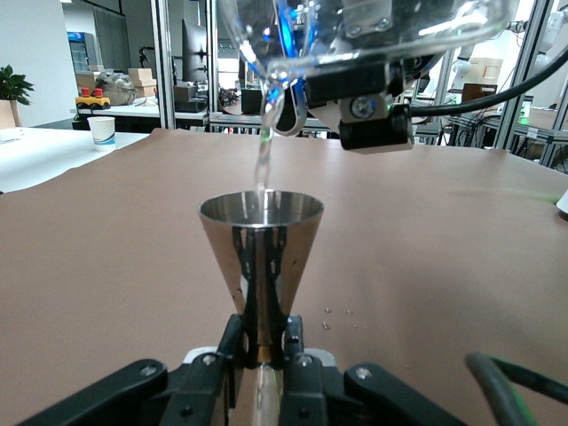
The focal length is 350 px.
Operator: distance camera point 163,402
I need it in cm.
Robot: It's roughly 10.7 centimeters from the lens.
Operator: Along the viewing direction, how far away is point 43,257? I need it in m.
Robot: Point 43,257 sits about 0.394 meters away.
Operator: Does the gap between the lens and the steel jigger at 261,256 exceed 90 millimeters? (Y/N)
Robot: Y
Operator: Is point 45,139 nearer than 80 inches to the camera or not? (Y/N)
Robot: Y
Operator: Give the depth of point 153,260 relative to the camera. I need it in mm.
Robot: It's about 402 millimeters away.
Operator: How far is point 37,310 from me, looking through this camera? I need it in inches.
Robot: Maybe 12.2 inches.
